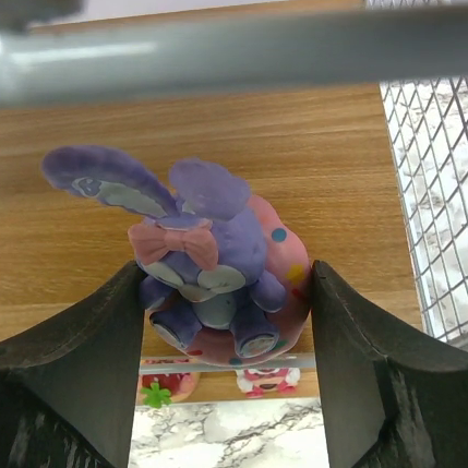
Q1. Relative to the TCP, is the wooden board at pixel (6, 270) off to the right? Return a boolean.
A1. false

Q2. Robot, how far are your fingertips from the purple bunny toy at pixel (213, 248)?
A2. roughly 4.0 centimeters

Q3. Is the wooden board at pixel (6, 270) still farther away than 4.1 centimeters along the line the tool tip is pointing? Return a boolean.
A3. false

